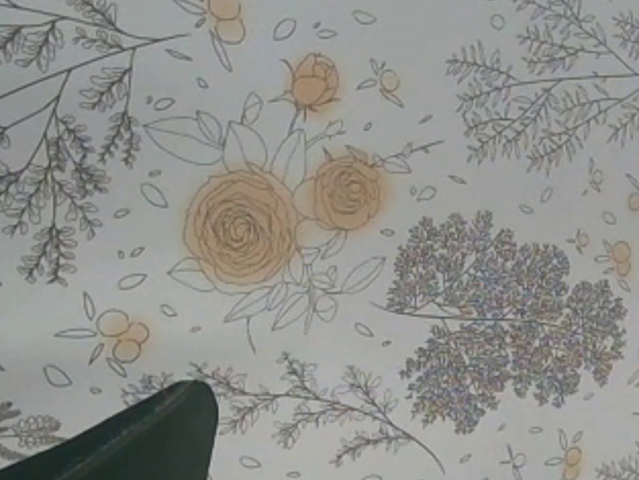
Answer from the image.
Depth-wise, which is further back, point (435, 350) or point (178, 5)? Answer in a sentence.
Point (435, 350), it's more distant.
Camera distance of point (92, 105)? Tell me briefly.
Close to 0.255 m.
What distance is point (337, 346) from the camera at? Tell me briefly.
Maybe 0.294 m.
is point (437, 141) behind point (127, 293) depth-wise
Answer yes or no.
Yes.
